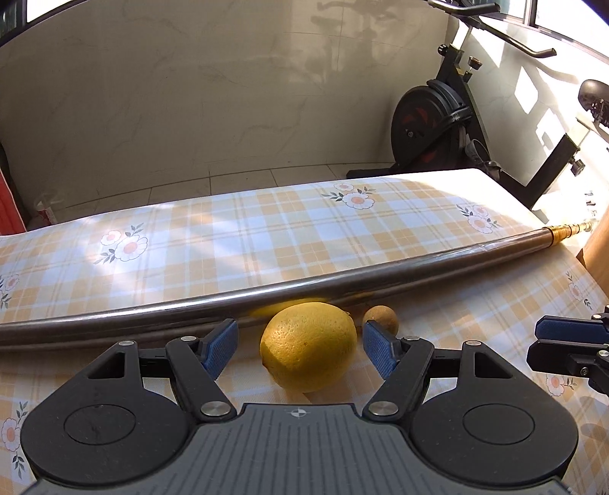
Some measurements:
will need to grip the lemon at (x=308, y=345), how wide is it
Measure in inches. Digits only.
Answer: 2.1
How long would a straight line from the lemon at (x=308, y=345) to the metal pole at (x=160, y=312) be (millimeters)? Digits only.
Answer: 108
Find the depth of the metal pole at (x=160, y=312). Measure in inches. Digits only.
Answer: 7.1
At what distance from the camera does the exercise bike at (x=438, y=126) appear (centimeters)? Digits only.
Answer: 92.5
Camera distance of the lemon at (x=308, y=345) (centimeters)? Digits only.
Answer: 14.9
